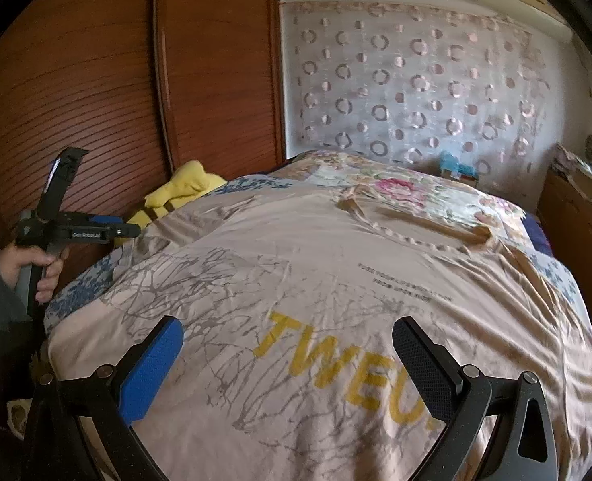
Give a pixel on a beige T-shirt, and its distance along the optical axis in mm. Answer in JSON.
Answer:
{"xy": [330, 279], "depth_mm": 253}

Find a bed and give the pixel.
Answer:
(564, 283)

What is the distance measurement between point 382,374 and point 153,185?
896 millimetres

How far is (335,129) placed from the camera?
6.552ft

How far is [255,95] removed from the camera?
1056 mm

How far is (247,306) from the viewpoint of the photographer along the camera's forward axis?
0.740 feet

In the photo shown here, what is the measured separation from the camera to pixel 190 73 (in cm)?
71.1

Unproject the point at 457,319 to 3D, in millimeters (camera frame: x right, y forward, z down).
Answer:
(159, 197, 75)

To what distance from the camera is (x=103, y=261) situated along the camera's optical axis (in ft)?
0.938

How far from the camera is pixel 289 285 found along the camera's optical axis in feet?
0.812

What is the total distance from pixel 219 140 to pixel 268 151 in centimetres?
37.2

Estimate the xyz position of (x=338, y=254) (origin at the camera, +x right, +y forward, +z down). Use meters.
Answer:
(0.049, 0.286, 0.016)

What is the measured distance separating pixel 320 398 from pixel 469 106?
208.2 cm

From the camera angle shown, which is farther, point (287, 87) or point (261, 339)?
point (287, 87)

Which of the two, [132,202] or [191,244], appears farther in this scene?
[132,202]

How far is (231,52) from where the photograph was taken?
2.708 feet

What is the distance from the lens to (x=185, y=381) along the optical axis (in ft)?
0.520

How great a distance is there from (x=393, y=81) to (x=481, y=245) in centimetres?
183.5
